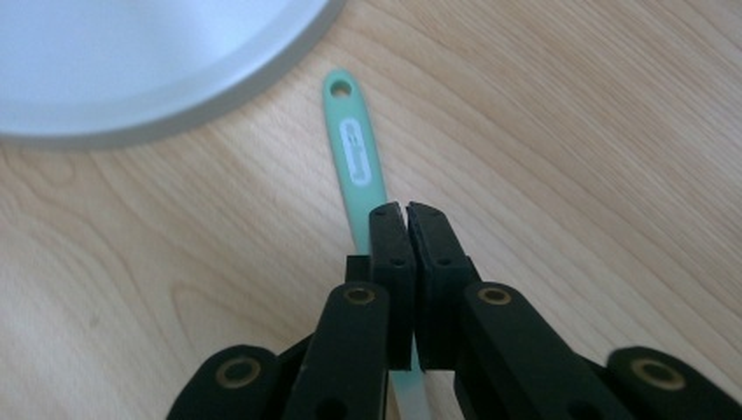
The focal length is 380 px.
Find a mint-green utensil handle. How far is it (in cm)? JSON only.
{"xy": [347, 114], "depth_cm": 13.5}
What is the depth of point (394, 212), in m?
0.10
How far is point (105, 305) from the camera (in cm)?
12.3
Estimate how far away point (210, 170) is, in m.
0.13
